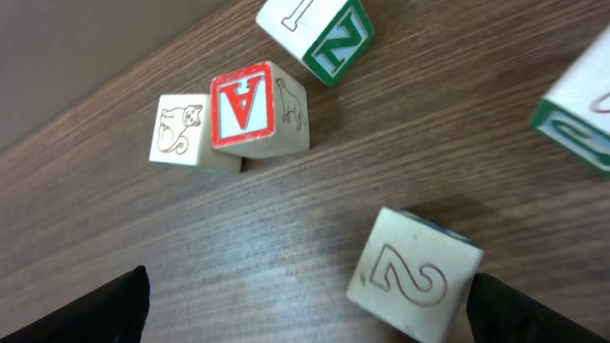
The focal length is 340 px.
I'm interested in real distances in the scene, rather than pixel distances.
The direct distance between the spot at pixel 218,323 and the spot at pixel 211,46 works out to 14.1 cm.
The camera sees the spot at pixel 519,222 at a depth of 11.1 cm.
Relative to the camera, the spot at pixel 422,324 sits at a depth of 9.4 cm.
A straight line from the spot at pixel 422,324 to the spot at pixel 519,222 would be 4.9 cm long.
